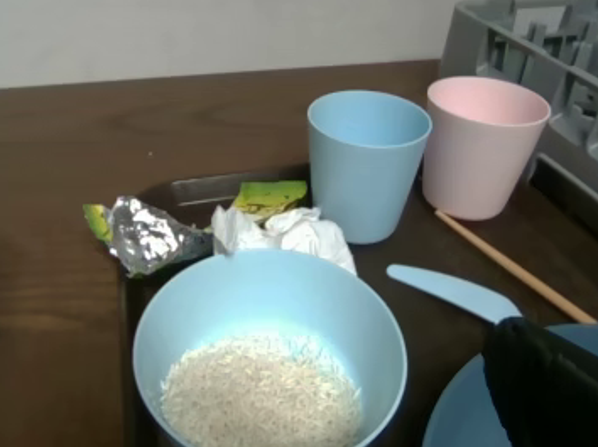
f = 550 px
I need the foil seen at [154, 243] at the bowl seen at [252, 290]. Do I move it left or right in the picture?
Right

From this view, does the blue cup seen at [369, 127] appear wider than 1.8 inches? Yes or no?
Yes

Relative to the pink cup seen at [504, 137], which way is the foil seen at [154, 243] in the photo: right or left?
Left

